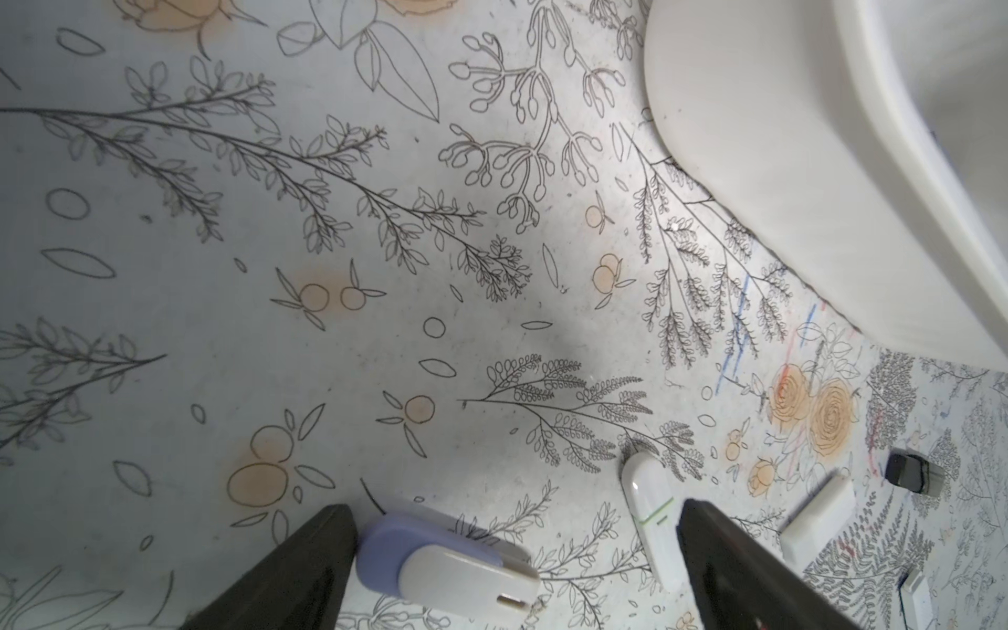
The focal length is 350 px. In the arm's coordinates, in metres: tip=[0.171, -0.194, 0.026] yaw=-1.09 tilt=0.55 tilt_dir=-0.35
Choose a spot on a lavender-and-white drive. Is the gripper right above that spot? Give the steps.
Lavender-and-white drive: at (436, 566)
Where the gripper would land: (485, 481)
Gap right in the image ≈ -0.016 m
Gap up in the image ≈ -0.019 m
Image right, in the arm's axes = (cos(yaw), sin(yaw)) = (cos(-1.09), sin(-1.09)) = (0.462, -0.887)
Image up, in the arm's axes = (-sin(yaw), cos(yaw)) = (0.887, 0.462)
Move = gap right * image right + gap up * image up = -0.016 * (0.462, -0.887) + (-0.019) * (0.887, 0.462) = (-0.024, 0.005) m
Target = tip + move = (0.171, -0.194) + (-0.024, 0.005) = (0.147, -0.189) m
Distance to move = sqrt((-0.024)^2 + 0.005^2) = 0.025 m
Lined up (within 0.02 m)? 0.025 >= 0.02, so no
